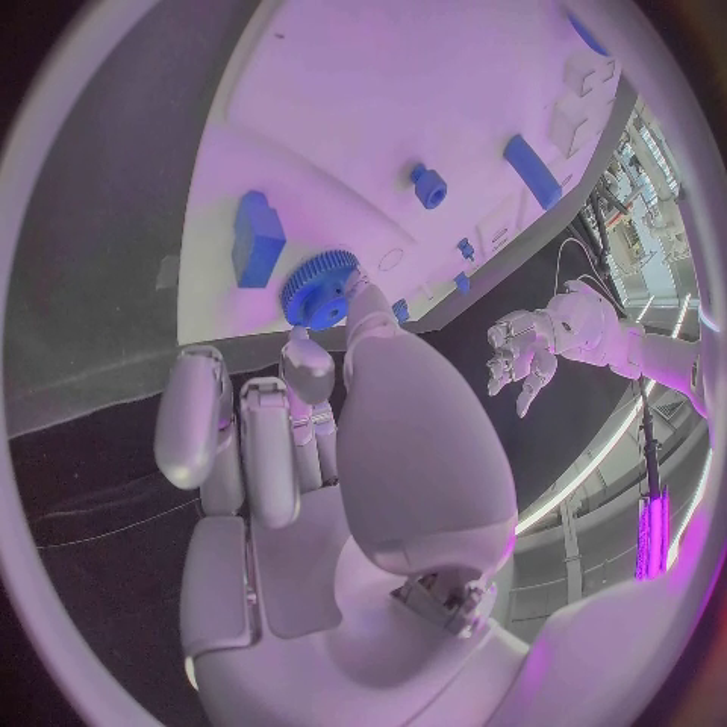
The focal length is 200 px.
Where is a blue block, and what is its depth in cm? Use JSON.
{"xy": [258, 238], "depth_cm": 5.7}
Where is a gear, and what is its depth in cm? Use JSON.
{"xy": [318, 287], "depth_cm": 12.3}
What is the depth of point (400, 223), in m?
0.113
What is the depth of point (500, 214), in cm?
16.6
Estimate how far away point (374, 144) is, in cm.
6.2
